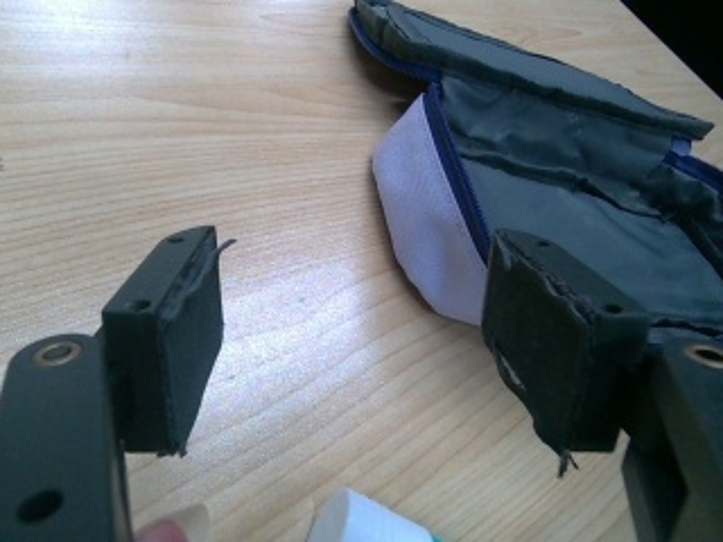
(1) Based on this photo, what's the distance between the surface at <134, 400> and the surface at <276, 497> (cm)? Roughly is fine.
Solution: The estimated distance from the surface at <276, 497> to the surface at <134, 400> is 8 centimetres.
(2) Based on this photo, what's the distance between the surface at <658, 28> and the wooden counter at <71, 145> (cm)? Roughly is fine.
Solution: The estimated distance from the wooden counter at <71, 145> to the surface at <658, 28> is 64 centimetres.
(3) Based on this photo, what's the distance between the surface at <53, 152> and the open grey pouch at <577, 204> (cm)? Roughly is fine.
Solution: The estimated distance from the open grey pouch at <577, 204> to the surface at <53, 152> is 25 centimetres.
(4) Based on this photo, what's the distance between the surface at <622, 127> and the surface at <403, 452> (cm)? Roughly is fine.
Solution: The estimated distance from the surface at <403, 452> to the surface at <622, 127> is 23 centimetres.
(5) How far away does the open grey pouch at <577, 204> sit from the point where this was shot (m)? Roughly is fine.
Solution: From the lens, the open grey pouch at <577, 204> is about 0.28 metres away.
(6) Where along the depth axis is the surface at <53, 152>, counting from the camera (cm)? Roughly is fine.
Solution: Measured from the camera, the surface at <53, 152> is 16 centimetres away.
